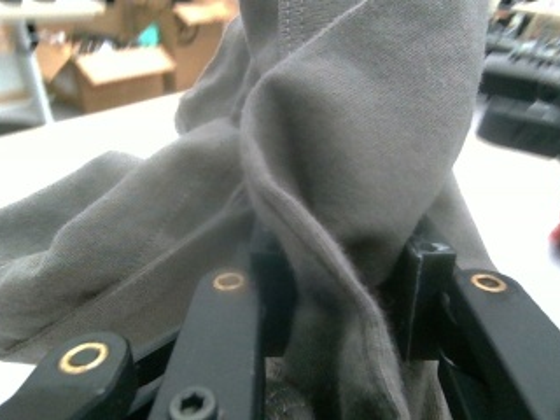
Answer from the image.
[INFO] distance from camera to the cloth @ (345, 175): 7.4 centimetres
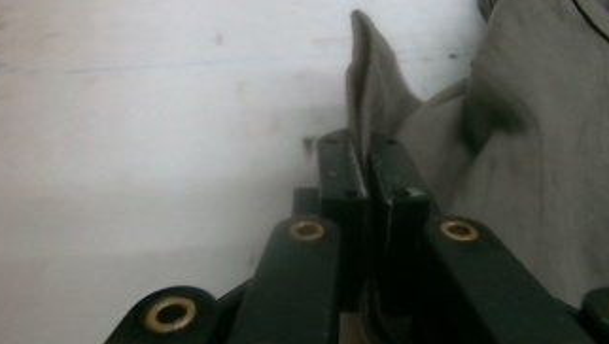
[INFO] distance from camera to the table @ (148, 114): 14.0 centimetres
